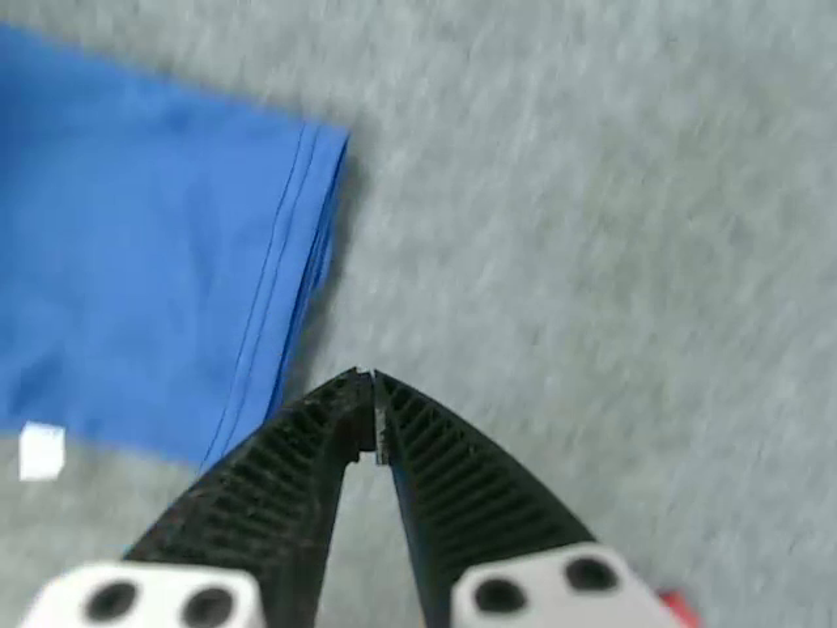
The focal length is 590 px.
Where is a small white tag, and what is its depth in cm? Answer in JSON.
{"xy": [42, 441], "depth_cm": 26.0}
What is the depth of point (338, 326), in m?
0.271
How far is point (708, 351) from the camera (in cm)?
29.8
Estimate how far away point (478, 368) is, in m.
0.283
